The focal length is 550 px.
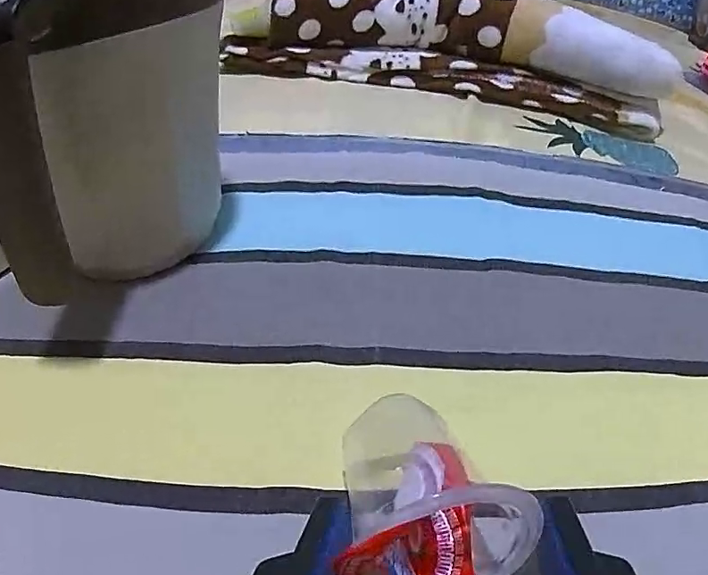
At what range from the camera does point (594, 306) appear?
7.64 inches

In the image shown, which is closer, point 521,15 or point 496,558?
point 496,558

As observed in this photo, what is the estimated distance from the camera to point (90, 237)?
177 millimetres

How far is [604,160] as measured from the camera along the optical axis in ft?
1.532

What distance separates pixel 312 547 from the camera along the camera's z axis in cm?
9.3

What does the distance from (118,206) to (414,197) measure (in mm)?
130

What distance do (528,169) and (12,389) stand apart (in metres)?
0.254

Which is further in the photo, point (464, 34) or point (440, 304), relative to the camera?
point (464, 34)

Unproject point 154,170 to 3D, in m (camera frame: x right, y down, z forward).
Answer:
(-0.068, -0.041, 0.175)

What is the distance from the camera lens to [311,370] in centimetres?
16.7

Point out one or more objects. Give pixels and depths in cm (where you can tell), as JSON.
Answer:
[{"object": "striped board", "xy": [363, 367], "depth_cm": 16.8}, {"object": "clear plastic cup", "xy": [437, 513]}]

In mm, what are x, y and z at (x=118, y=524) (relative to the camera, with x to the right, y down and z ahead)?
(-64, 58, 125)

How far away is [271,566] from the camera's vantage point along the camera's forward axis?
3.48 inches

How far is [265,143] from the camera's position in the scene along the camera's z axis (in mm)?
291

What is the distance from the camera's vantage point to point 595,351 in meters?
0.176

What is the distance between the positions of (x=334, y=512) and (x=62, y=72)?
5.31 inches

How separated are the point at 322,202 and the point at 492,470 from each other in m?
0.143

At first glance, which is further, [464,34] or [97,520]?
[464,34]
